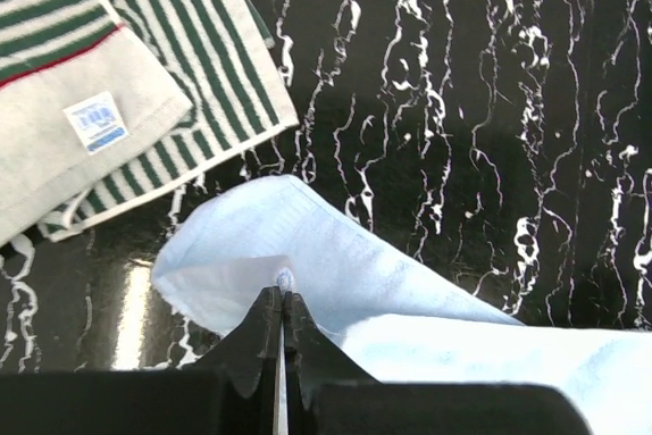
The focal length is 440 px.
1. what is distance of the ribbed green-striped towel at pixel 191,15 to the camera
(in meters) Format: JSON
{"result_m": 0.363}
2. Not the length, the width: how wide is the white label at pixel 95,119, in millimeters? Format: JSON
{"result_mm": 34}
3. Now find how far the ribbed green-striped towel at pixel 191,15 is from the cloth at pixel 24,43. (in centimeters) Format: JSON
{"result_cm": 12.8}
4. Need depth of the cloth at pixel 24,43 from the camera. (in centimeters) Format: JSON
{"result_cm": 31.8}
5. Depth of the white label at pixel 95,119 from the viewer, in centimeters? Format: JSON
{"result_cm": 32.7}
